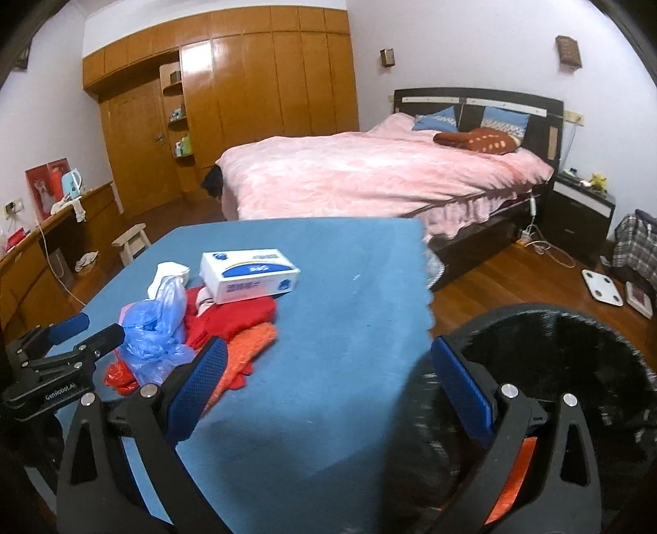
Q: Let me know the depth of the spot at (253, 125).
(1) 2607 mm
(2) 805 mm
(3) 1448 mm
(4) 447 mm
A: 1
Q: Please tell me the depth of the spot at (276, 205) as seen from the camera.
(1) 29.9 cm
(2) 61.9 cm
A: 2
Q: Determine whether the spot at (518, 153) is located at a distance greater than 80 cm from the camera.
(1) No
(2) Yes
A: 2
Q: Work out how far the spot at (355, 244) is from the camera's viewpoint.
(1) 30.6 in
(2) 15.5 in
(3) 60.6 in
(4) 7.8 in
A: 2
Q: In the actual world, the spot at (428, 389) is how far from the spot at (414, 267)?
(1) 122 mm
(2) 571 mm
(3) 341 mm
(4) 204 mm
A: 4
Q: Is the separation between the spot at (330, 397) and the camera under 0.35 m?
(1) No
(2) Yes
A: 2
